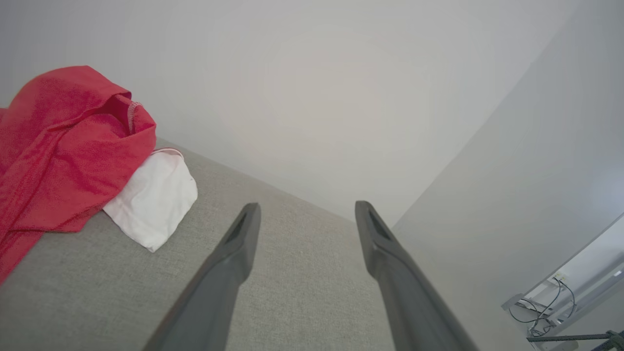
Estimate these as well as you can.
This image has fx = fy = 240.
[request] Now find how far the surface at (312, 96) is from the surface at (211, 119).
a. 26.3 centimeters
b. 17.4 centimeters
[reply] a
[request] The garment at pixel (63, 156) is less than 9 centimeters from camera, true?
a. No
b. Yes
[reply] a
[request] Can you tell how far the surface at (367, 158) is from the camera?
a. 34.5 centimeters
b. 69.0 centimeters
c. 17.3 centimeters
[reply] b
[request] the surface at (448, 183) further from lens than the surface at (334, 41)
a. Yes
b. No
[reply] a
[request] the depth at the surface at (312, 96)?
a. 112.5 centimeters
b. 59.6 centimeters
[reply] b
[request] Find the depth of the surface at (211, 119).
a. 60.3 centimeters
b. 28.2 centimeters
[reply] a
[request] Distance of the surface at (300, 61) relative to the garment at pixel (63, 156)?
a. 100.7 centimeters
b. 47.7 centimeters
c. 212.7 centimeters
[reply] b
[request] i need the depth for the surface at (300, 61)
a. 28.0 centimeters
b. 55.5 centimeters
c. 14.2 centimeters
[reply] b
